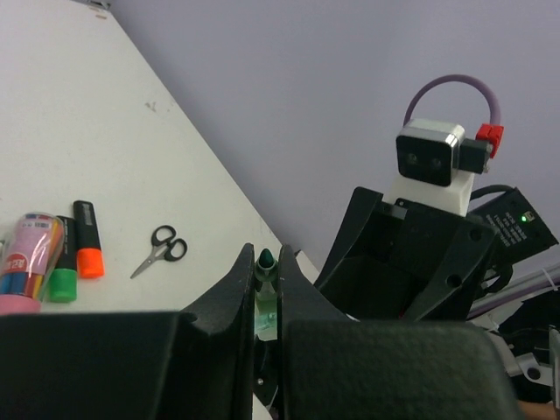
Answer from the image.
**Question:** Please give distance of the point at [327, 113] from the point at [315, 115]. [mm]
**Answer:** About 27 mm, straight-line.

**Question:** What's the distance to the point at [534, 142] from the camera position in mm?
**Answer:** Roughly 614 mm from the viewpoint.

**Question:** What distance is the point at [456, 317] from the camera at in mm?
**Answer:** That's 217 mm.

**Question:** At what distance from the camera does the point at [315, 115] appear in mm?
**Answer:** The point at [315, 115] sits about 728 mm away.

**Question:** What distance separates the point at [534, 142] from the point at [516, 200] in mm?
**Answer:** Approximately 434 mm.

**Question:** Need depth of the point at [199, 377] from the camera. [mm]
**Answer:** That's 51 mm.

